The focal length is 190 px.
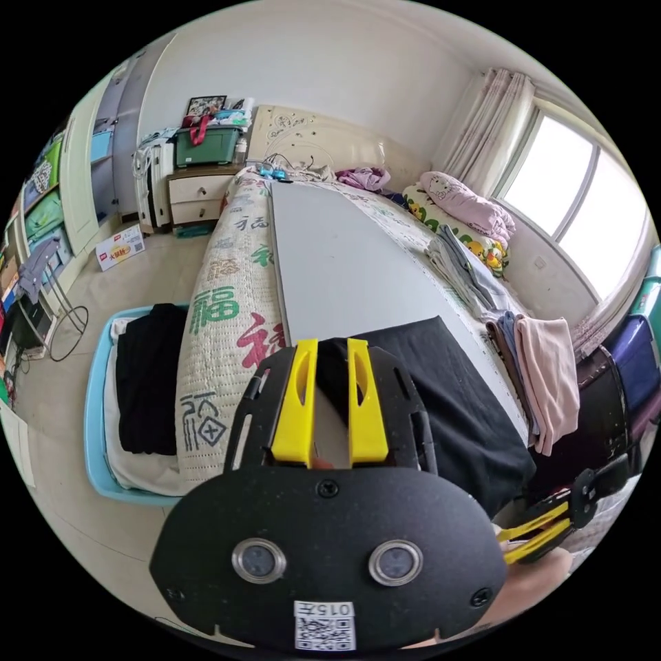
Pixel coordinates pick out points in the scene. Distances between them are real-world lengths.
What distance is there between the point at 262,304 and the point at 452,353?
340 millimetres

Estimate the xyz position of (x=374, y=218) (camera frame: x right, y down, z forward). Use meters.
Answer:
(0.217, -0.604, 0.870)

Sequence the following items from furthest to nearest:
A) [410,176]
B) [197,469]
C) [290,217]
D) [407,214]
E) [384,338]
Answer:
[410,176], [407,214], [290,217], [384,338], [197,469]

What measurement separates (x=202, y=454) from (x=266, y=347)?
0.535 feet

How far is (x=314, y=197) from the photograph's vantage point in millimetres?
801

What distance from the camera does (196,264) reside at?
999mm

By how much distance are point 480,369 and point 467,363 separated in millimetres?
90

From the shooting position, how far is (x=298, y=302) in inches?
12.58

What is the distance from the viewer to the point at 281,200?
0.674 meters

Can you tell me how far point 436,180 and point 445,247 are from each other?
3.518 ft

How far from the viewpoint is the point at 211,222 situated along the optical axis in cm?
112.4

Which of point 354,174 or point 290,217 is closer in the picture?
point 290,217

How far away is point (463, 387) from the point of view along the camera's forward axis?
0.269 metres

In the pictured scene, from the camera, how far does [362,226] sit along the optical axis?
68.2 centimetres

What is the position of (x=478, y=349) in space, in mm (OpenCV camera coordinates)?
(374, 32, 410)

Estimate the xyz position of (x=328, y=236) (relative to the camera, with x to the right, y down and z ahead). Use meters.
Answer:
(-0.011, -0.294, 0.524)

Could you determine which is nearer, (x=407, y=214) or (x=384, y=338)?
(x=384, y=338)

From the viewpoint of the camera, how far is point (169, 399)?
32.1 centimetres

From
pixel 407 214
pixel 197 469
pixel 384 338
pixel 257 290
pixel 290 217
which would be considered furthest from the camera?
pixel 407 214

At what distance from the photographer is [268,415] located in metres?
0.072

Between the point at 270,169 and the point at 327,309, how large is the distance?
1345 millimetres

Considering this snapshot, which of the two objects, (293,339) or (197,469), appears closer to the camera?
(197,469)

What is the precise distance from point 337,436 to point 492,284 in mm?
759
